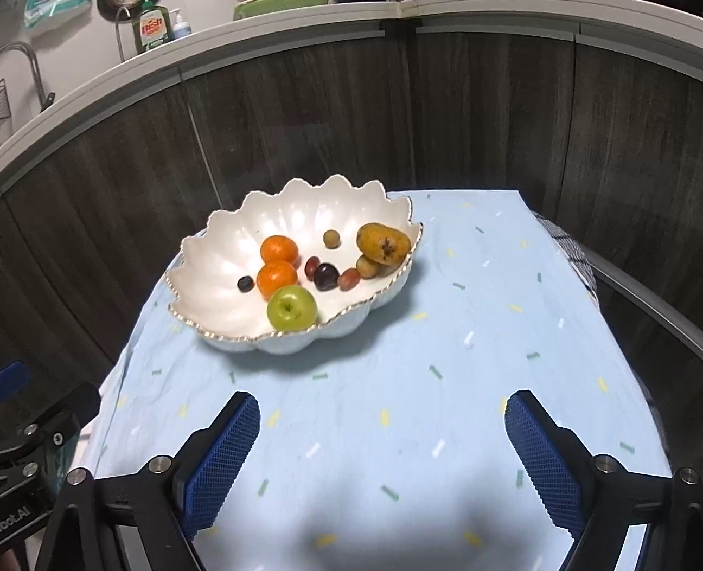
### Guess how far pixel 456,395 is from the lens. (Unit: cm)
around 25.1 cm

### what depth is pixel 184,171 at
(Unit: cm)
around 51.5 cm

### I need to know which of pixel 453,62 and pixel 328,475 is farther from the camera.
pixel 453,62

### Out of pixel 428,552 and pixel 407,475, which one is the farther away?
pixel 407,475

